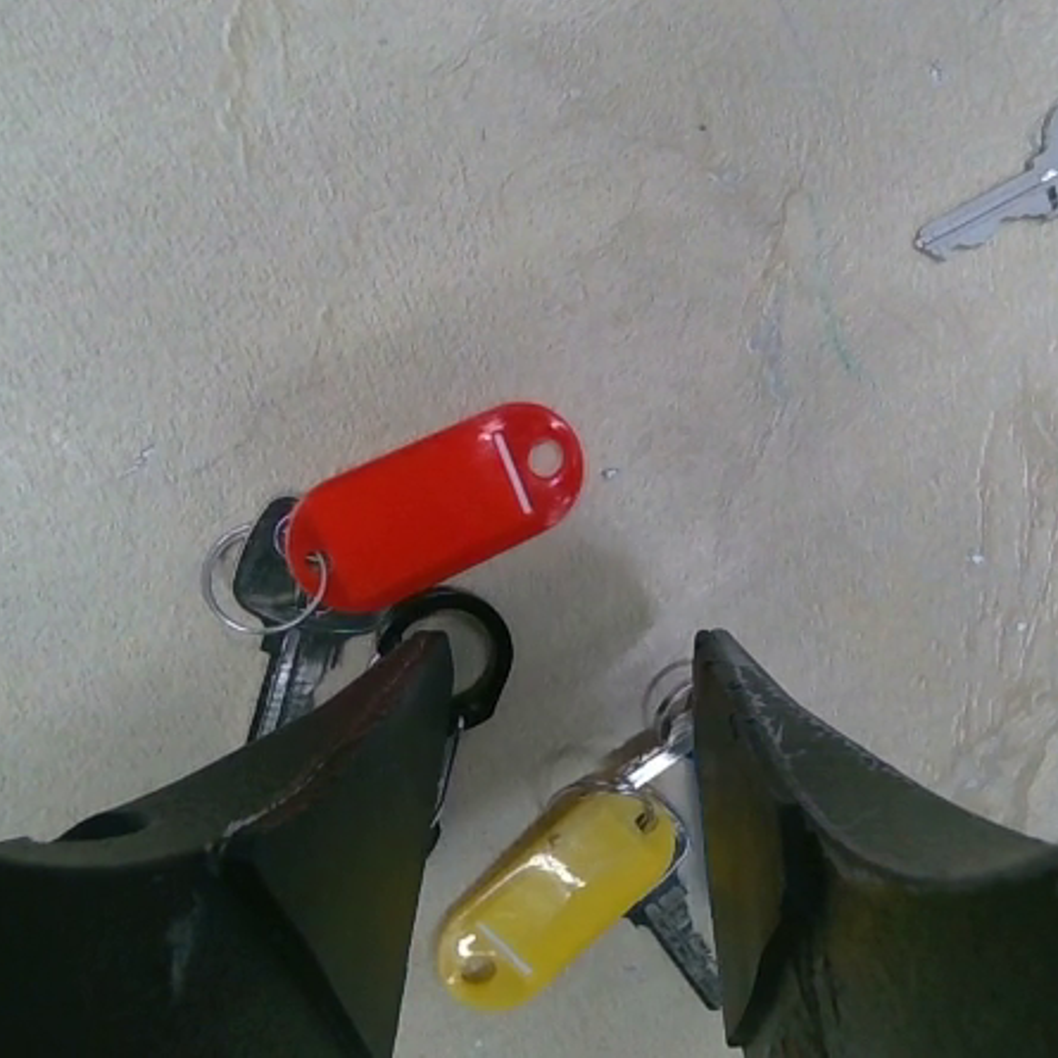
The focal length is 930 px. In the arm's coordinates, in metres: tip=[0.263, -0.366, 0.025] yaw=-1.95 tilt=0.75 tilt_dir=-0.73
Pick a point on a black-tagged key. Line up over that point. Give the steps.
Black-tagged key: at (664, 914)
Spot straight below the gripper: (552, 632)
Gap right in the image ≈ 0.021 m
Gap up in the image ≈ -0.056 m
Image right, in the arm's axes = (cos(yaw), sin(yaw)) = (cos(-1.95), sin(-1.95)) = (-0.370, -0.929)
Image up, in the arm's axes = (-sin(yaw), cos(yaw)) = (0.929, -0.370)
Move = gap right · image right + gap up · image up = 0.021 · (-0.370, -0.929) + (-0.056) · (0.929, -0.370) = (-0.060, 0.001) m
Goal = tip + move = (0.263, -0.366) + (-0.060, 0.001) = (0.203, -0.365) m
Length of the move = √((-0.060)² + 0.001²) = 0.060 m
Already lined up (within 0.02 m)? 0.060 ≥ 0.02, so no
